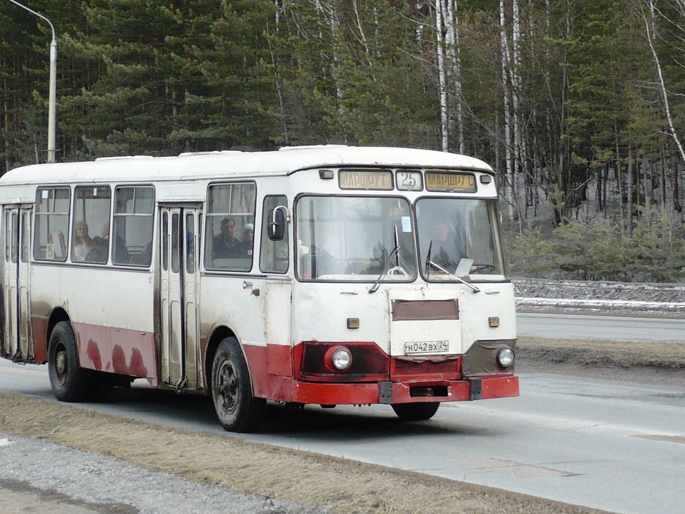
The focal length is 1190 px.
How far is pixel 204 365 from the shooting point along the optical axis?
12.0 metres

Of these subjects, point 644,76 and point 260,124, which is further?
point 260,124

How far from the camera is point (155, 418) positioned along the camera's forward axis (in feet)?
42.5

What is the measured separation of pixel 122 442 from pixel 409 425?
10.4 ft

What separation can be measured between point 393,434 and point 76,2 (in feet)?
192

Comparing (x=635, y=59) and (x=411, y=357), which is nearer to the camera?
(x=411, y=357)

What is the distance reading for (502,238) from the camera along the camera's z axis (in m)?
11.9

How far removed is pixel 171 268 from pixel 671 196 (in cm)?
4756

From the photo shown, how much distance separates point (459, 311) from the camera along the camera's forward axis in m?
11.0

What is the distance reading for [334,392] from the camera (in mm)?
10578

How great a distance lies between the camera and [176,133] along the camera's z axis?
5443 cm

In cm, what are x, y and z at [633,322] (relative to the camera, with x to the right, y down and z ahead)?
(625, 141, 2547)

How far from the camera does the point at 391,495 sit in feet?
24.6

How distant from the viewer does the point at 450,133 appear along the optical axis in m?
52.9

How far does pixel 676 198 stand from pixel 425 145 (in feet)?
46.4

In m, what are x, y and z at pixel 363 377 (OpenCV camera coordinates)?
(0.18, 1.08, 10.65)

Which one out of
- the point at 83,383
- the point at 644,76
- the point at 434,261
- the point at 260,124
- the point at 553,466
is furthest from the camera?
the point at 260,124

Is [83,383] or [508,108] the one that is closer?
[83,383]

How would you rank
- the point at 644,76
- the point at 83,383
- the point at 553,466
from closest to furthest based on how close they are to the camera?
the point at 553,466, the point at 83,383, the point at 644,76

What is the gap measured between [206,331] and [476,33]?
129 ft

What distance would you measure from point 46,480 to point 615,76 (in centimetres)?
4141

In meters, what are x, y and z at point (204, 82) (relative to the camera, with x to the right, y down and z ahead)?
(-6.44, -8.14, 55.39)

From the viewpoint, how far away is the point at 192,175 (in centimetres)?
1247
